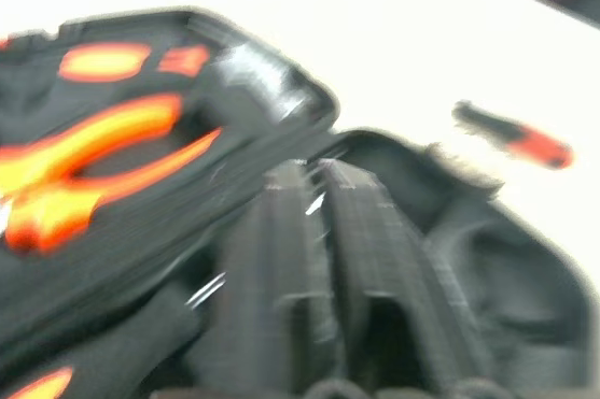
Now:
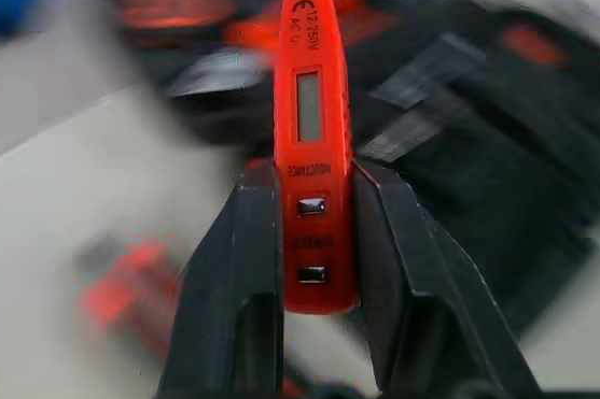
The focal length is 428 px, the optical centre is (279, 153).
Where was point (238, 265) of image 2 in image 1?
on the gripper
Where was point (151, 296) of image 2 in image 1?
out of view
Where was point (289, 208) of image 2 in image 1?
moved
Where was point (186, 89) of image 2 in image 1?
out of view
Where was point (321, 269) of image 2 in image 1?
moved
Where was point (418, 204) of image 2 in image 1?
on the gripper
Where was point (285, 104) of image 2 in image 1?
moved
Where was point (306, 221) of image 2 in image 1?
moved
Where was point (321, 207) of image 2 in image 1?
moved
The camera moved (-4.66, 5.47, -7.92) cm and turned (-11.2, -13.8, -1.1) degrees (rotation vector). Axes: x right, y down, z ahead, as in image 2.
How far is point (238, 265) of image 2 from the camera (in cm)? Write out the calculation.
Match in image 1: it moves with the camera, so can't triangulate
Estimated depth ≈ 6.2 cm
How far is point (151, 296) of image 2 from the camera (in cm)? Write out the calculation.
Match in image 1: out of view, so can't triangulate
Estimated depth ≈ 16.3 cm
